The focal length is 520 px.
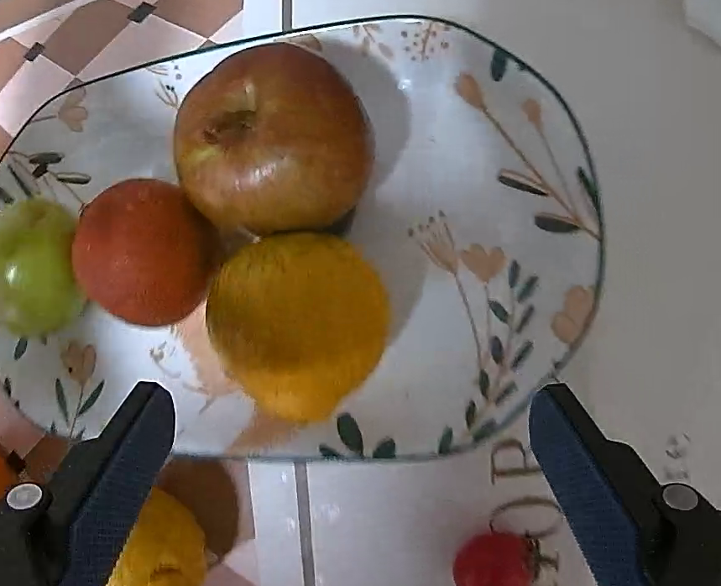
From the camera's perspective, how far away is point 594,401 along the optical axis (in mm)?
179

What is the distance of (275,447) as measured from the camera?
0.570ft

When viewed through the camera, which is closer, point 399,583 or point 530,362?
point 530,362

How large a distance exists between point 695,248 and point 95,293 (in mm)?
223

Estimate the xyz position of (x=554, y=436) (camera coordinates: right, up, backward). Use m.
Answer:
(0.041, -0.031, -0.102)

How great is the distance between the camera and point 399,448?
164 millimetres

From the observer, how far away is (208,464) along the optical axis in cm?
20.6

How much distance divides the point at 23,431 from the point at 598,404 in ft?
0.89

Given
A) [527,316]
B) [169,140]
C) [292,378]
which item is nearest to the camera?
[292,378]

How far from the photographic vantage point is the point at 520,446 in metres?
0.18

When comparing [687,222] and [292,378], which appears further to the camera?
[687,222]

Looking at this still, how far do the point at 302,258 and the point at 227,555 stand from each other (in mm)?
144

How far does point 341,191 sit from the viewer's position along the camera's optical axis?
0.15 m

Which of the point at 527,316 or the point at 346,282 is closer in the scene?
the point at 346,282

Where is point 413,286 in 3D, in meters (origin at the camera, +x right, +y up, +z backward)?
(0.019, 0.002, -0.187)

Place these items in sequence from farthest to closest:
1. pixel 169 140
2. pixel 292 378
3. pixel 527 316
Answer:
pixel 169 140 > pixel 527 316 > pixel 292 378

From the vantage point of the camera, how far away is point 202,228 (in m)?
0.17

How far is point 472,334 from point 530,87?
0.09 m

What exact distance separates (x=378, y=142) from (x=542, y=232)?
0.07 metres

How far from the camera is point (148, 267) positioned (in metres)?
0.16

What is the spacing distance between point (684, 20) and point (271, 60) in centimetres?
18.6

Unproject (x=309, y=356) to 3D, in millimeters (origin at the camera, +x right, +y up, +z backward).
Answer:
(-14, -17, -141)

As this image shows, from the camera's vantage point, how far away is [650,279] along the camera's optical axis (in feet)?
0.58
